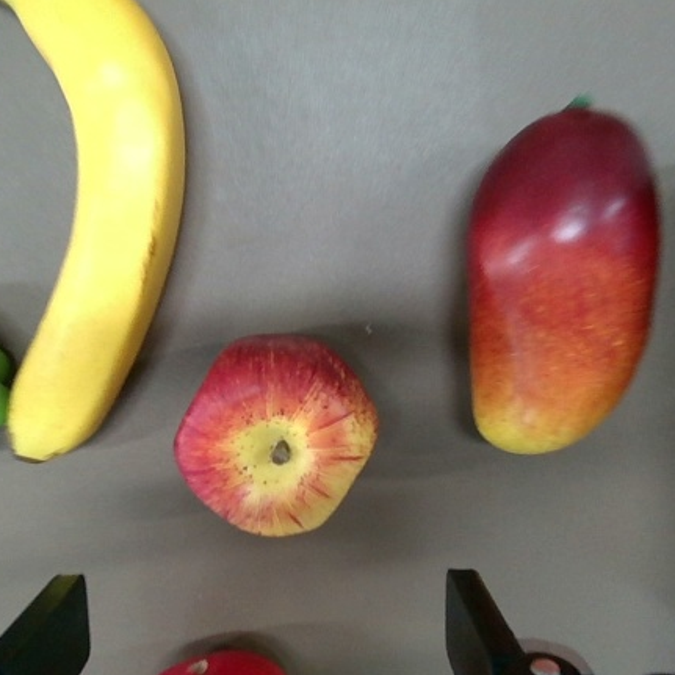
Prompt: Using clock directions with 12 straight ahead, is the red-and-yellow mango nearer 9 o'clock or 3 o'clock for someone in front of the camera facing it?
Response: 9 o'clock

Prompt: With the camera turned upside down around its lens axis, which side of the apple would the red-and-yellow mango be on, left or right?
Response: left

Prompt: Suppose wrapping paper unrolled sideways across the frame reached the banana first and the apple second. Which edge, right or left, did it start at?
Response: left

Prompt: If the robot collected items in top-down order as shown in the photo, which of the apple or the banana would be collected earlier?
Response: the banana

